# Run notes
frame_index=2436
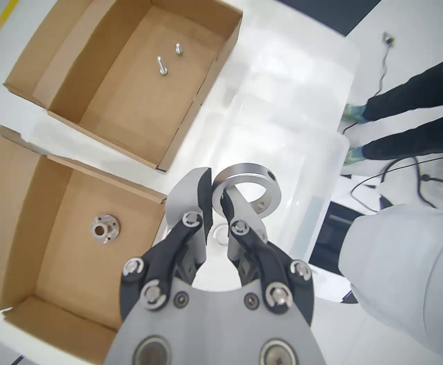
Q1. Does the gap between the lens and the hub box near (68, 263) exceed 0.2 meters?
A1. yep

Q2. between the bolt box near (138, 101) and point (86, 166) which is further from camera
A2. the bolt box near (138, 101)

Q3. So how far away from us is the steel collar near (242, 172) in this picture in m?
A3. 0.12 meters

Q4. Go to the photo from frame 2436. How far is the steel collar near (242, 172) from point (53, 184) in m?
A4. 0.37 meters

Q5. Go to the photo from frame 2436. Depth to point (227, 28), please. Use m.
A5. 0.31 meters

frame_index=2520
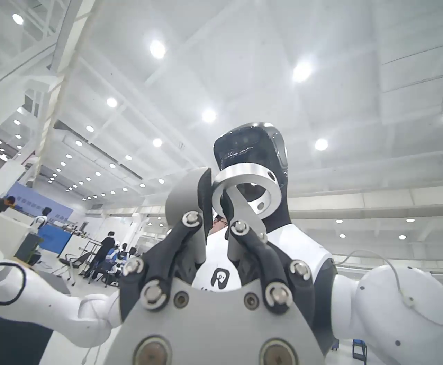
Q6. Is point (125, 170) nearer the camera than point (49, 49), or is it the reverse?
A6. point (49, 49)

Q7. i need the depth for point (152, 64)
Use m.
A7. 4.38 meters

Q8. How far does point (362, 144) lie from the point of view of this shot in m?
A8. 4.86 meters

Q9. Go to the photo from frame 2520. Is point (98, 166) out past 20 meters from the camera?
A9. nope

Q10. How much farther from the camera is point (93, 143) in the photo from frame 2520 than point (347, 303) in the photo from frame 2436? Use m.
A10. 5.92 meters

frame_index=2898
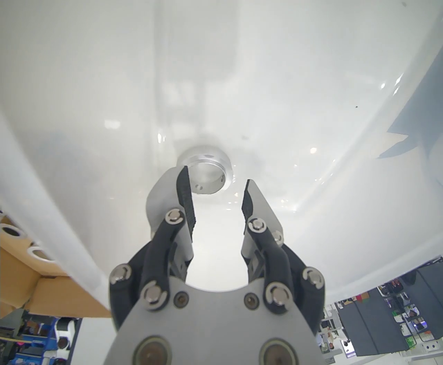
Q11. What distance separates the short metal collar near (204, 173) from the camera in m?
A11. 0.15 meters

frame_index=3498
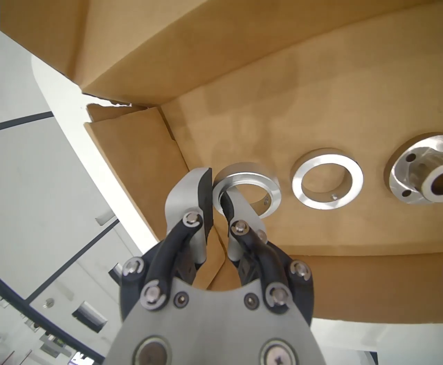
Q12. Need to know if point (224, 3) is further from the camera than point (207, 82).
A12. nope

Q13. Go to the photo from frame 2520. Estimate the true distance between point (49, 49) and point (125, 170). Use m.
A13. 4.79 meters

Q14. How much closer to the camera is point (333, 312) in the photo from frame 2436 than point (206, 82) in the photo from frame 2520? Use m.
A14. 3.40 meters

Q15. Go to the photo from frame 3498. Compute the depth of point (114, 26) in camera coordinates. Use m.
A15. 0.08 meters

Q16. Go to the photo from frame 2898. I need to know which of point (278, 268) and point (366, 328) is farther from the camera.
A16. point (366, 328)

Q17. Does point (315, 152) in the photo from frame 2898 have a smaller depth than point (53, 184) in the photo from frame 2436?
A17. yep

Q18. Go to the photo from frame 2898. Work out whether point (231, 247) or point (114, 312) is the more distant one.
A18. point (231, 247)

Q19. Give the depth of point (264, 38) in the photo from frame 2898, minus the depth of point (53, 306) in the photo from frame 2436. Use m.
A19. -0.22 meters

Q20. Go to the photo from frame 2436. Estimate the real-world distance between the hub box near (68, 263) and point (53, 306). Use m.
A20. 0.10 meters

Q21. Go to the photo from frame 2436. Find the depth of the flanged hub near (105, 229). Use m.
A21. 0.30 meters

